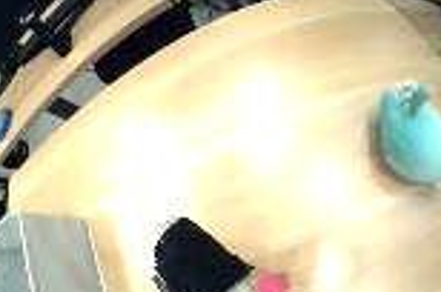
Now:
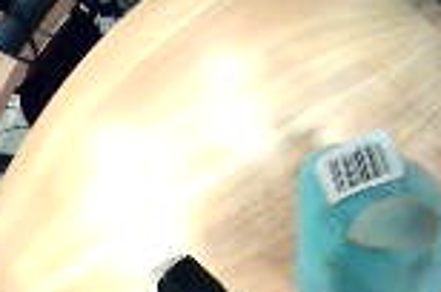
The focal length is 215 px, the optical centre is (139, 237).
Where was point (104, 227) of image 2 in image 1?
[241, 120]
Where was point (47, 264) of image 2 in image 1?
[156, 156]
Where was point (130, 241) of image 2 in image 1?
[266, 131]
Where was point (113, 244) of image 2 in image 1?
[248, 133]
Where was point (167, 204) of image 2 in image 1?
[298, 110]
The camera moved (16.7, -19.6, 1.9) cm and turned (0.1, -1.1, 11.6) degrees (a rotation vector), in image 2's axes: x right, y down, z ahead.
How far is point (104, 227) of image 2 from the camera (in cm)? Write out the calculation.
In image 1: (241, 120)
Lens distortion: too large to triangulate
Depth by eye: about 26.7 cm
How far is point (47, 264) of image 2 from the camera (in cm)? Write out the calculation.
In image 1: (156, 156)
Lens distortion: too large to triangulate
Depth by eye: about 35.3 cm
